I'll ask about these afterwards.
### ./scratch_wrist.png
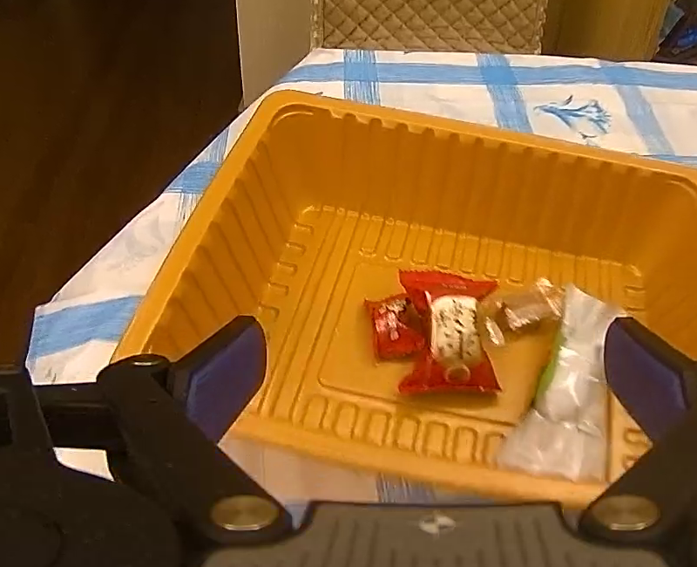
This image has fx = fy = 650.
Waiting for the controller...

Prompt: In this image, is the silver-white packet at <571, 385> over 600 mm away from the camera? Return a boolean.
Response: False

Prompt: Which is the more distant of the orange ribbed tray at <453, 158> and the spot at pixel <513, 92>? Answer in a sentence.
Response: Seen from the camera, of the orange ribbed tray at <453, 158> and the spot at pixel <513, 92> the further one is the spot at pixel <513, 92>.

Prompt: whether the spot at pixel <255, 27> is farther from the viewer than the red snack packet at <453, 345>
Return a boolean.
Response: True

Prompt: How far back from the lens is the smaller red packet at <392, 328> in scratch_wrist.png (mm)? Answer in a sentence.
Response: The smaller red packet at <392, 328> in scratch_wrist.png has a depth from the camera of 327 mm.

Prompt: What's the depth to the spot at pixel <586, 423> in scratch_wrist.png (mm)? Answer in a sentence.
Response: The depth of the spot at pixel <586, 423> in scratch_wrist.png is 287 mm.

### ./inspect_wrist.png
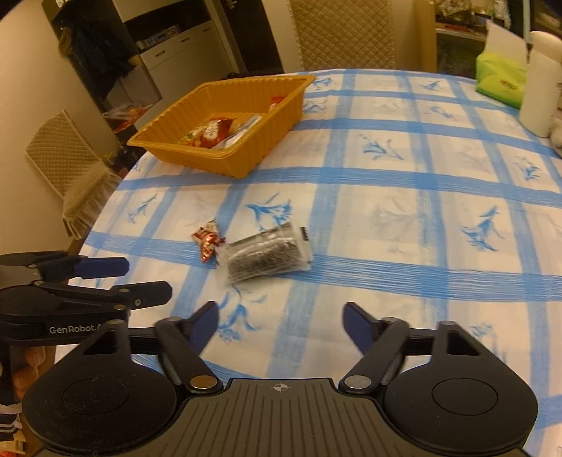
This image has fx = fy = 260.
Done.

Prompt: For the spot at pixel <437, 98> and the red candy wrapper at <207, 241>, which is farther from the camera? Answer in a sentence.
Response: Of the spot at pixel <437, 98> and the red candy wrapper at <207, 241>, the one sitting further away is the spot at pixel <437, 98>.

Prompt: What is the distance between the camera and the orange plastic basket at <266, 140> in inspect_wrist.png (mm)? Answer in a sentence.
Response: The range from the camera to the orange plastic basket at <266, 140> in inspect_wrist.png is 317 mm.

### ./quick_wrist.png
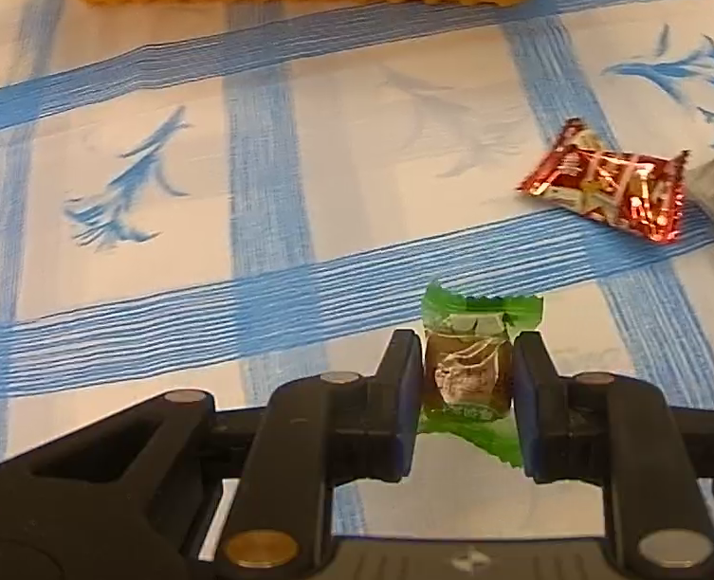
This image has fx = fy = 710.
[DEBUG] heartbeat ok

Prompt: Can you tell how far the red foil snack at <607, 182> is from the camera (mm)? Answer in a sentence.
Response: In this image, the depth of the red foil snack at <607, 182> is roughly 215 mm.

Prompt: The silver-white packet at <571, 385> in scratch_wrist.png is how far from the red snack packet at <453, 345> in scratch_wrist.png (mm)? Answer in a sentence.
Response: As the crow flies, the red snack packet at <453, 345> in scratch_wrist.png to the silver-white packet at <571, 385> in scratch_wrist.png is 61 mm.

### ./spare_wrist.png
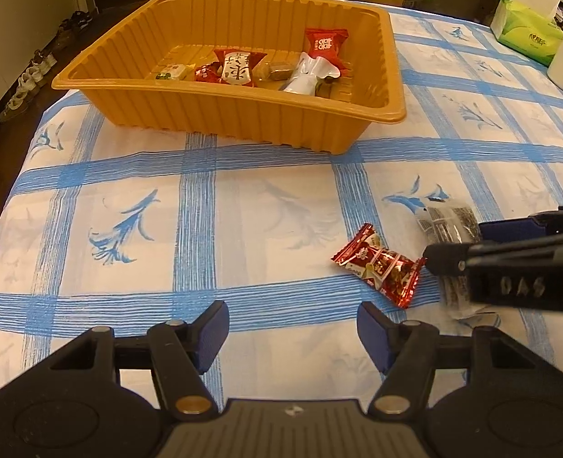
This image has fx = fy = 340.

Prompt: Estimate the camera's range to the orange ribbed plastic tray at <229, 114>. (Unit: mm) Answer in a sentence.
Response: The depth at the orange ribbed plastic tray at <229, 114> is 233 mm.

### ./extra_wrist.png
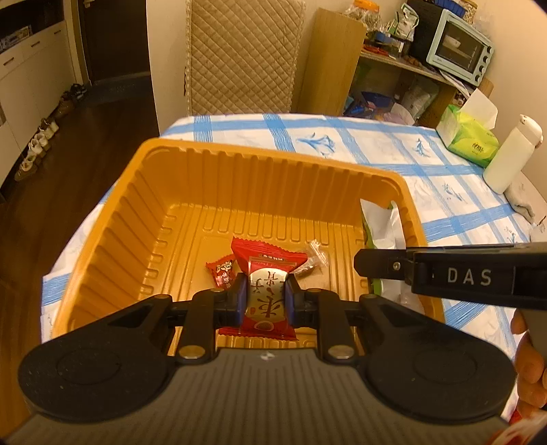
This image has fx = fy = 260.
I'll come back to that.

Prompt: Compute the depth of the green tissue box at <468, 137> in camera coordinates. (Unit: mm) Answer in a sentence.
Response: The distance from the camera to the green tissue box at <468, 137> comes out to 396 mm.

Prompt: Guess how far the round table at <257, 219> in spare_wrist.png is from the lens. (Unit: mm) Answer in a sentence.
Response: The camera sees the round table at <257, 219> in spare_wrist.png at a depth of 226 mm.

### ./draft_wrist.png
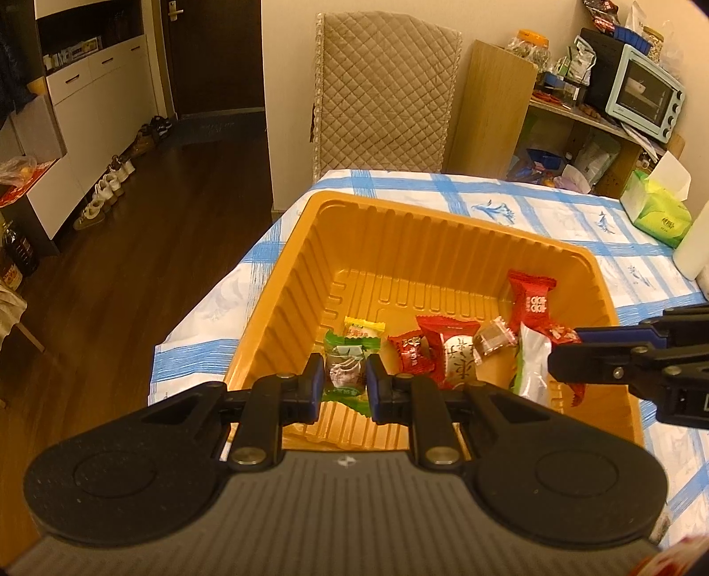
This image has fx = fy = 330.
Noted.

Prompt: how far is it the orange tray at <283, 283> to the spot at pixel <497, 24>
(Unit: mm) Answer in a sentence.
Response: Taking depth into account, the orange tray at <283, 283> and the spot at pixel <497, 24> are 1228 mm apart.

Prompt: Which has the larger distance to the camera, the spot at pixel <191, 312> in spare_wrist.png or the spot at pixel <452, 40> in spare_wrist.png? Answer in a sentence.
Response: In terms of distance to the camera, between the spot at pixel <191, 312> in spare_wrist.png and the spot at pixel <452, 40> in spare_wrist.png the larger belongs to the spot at pixel <452, 40> in spare_wrist.png.

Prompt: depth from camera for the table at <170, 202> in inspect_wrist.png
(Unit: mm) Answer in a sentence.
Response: The table at <170, 202> in inspect_wrist.png appears at a camera distance of 346 mm.

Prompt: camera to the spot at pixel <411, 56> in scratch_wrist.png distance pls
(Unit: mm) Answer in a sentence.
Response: Looking through the camera, the spot at pixel <411, 56> in scratch_wrist.png is about 514 mm away.

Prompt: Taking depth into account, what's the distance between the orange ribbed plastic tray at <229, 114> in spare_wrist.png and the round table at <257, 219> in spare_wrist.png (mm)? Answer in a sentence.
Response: From the orange ribbed plastic tray at <229, 114> in spare_wrist.png to the round table at <257, 219> in spare_wrist.png it is 79 mm.

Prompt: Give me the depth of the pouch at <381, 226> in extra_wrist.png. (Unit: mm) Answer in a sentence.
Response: Measured from the camera, the pouch at <381, 226> in extra_wrist.png is 165 mm away.

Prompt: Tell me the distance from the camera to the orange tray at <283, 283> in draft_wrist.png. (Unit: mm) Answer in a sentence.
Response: The depth at the orange tray at <283, 283> in draft_wrist.png is 208 mm.

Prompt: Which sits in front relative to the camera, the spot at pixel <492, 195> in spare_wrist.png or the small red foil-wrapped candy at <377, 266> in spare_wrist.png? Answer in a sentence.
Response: For the spot at pixel <492, 195> in spare_wrist.png versus the small red foil-wrapped candy at <377, 266> in spare_wrist.png, closer to the camera is the small red foil-wrapped candy at <377, 266> in spare_wrist.png.

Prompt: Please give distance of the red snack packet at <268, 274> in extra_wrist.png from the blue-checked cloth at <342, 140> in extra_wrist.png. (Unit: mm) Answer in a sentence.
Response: The red snack packet at <268, 274> in extra_wrist.png and the blue-checked cloth at <342, 140> in extra_wrist.png are 308 mm apart.

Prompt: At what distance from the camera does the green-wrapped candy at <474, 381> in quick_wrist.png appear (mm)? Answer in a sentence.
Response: The distance between the lens and the green-wrapped candy at <474, 381> in quick_wrist.png is 146 mm.

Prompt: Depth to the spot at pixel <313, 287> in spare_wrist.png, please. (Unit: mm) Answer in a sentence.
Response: The camera sees the spot at pixel <313, 287> in spare_wrist.png at a depth of 201 mm.

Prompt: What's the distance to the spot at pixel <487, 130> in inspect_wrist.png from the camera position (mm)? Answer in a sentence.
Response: From where the picture was taken, the spot at pixel <487, 130> in inspect_wrist.png is about 276 mm away.

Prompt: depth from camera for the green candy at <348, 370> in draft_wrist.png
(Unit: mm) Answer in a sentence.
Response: The green candy at <348, 370> in draft_wrist.png sits 144 mm from the camera.

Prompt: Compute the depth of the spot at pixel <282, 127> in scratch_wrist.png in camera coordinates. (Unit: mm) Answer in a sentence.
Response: The estimated depth of the spot at pixel <282, 127> in scratch_wrist.png from the camera is 370 mm.

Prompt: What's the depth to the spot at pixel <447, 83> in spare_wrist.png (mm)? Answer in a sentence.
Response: The camera is separated from the spot at pixel <447, 83> in spare_wrist.png by 340 mm.

